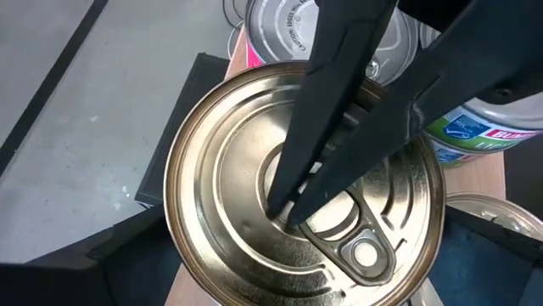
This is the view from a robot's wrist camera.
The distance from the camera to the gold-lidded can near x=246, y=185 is 8.6 centimetres.
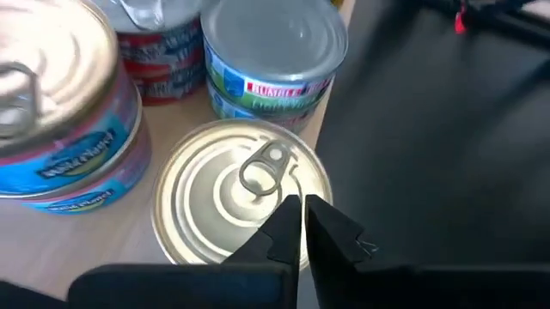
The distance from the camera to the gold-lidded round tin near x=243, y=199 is 14.1 centimetres.
